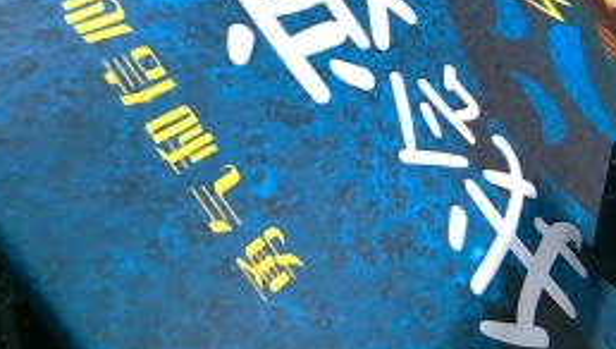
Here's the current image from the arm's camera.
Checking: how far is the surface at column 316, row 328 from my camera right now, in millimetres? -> 67 mm
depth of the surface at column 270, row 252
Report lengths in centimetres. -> 6.7 cm
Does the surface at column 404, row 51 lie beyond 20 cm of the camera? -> no
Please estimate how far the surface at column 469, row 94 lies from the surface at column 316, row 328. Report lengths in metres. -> 0.054 m
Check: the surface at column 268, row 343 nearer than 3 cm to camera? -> no
